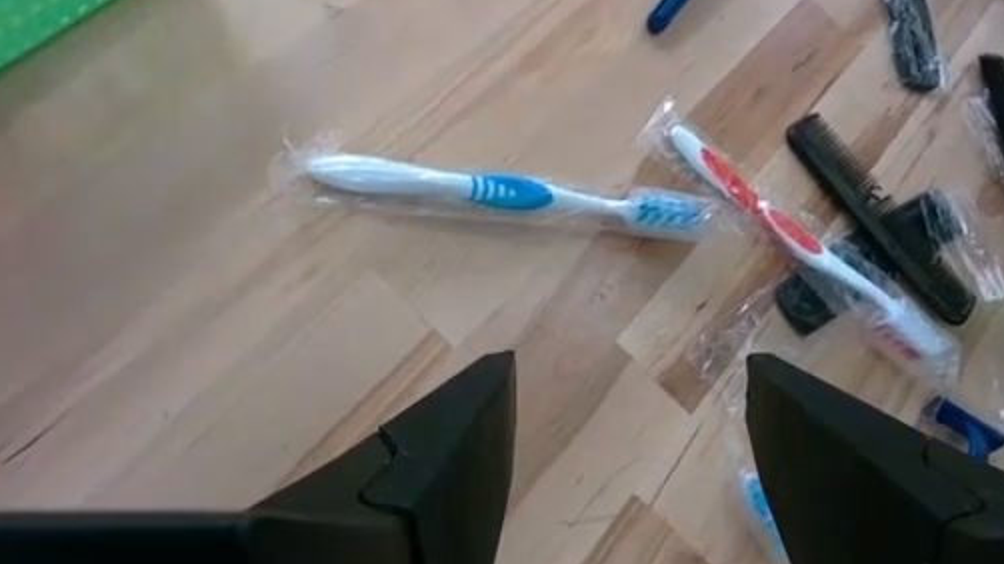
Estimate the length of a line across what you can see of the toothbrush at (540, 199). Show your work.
Physical size: about 16.3 cm
Endpoints: (307, 172), (713, 220)
Size in the image = sqrt((713 - 307)^2 + (220 - 172)^2) = 409 px
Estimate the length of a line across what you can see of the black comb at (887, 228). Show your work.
Physical size: about 12.7 cm
Endpoints: (801, 121), (963, 321)
Size in the image = sqrt((963 - 801)^2 + (321 - 121)^2) = 257 px
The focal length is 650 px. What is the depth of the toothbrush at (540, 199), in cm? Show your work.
Depth = focal length * physical size / size in the image = 650 * 16.3 / 409 = 25.9 cm
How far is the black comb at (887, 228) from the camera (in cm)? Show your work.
Depth = focal length * physical size / size in the image = 650 * 12.7 / 257 = 32.1 cm
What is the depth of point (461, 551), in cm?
7.5
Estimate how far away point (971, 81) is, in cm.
38.1
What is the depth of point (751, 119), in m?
0.32
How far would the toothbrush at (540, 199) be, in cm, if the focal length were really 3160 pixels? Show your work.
Depth = focal length * physical size / size in the image = 3160 * 16.3 / 409 = 125.9 cm
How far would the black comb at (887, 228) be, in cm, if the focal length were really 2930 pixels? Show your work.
Depth = focal length * physical size / size in the image = 2930 * 12.7 / 257 = 144.8 cm
